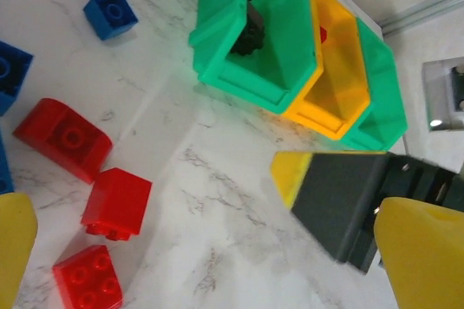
* **dist the long red lego at <117, 203> to the blue brick at <109, 13> (mm):** 153
* **width of the long red lego at <117, 203> (mm):** 41
